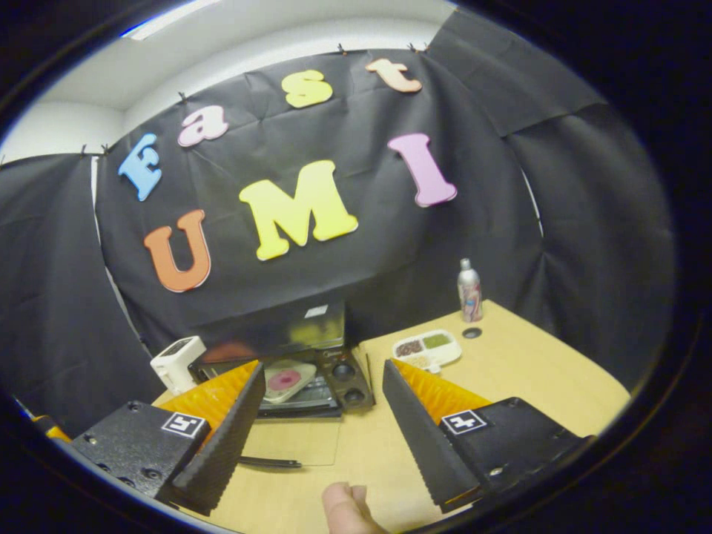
[INFO] deeper object, the spot at 173,303 vs the spot at 366,394: the spot at 173,303
[INFO] distance camera to the spot at 345,96: 67.0 cm
[INFO] camera range gap the spot at 505,317 over the spot at 389,421: 22.9 cm
[INFO] the spot at 115,288 z distance from camera: 63.6 cm
[INFO] 3D distance between the spot at 345,96 and the spot at 389,421: 109.6 cm
